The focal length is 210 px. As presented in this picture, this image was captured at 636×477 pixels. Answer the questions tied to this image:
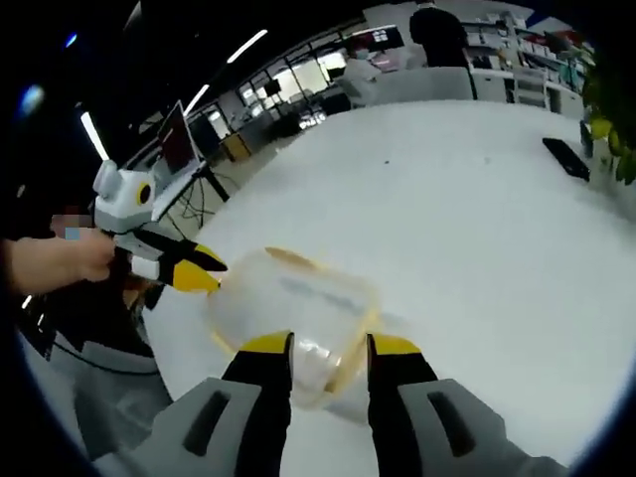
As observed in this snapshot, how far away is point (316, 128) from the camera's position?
2.873ft

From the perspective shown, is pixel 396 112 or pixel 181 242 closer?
pixel 181 242

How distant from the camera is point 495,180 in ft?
0.844

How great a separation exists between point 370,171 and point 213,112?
19.145ft

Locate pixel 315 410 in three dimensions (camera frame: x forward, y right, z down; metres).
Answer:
(0.156, -0.011, 0.163)

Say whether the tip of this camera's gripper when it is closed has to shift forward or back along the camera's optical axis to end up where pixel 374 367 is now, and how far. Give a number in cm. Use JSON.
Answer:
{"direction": "back", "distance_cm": 5.0}

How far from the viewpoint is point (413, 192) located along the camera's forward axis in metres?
0.314

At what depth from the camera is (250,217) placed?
0.477 meters

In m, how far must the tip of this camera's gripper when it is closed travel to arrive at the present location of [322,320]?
0.106

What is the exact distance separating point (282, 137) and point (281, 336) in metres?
5.106

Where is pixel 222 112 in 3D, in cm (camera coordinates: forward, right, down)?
(427.2, -277.0, -342.5)

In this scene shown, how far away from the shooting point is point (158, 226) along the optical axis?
209mm

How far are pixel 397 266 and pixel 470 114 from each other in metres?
0.619

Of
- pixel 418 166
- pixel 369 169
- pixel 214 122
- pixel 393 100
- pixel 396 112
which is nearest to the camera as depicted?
pixel 418 166

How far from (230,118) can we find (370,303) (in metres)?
5.978

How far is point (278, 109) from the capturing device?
14.109 ft

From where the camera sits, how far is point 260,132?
14.471ft

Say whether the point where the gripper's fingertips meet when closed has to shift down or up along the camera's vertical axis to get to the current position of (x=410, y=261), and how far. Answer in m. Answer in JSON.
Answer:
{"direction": "up", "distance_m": 0.032}

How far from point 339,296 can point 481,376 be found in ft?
0.592

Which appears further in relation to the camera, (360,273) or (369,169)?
(369,169)

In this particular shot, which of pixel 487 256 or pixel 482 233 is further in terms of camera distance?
pixel 482 233

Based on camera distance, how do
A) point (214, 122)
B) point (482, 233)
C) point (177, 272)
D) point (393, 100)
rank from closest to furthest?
1. point (177, 272)
2. point (482, 233)
3. point (393, 100)
4. point (214, 122)

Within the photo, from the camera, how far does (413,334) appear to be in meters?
0.177

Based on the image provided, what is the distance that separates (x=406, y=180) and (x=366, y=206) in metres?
0.093

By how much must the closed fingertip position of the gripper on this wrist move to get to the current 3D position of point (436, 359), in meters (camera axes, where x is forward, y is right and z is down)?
(0.023, 0.088, 0.051)

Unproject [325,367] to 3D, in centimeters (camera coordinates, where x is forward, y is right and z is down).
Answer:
(18.7, -0.2, 12.7)

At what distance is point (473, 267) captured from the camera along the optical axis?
19.2 centimetres
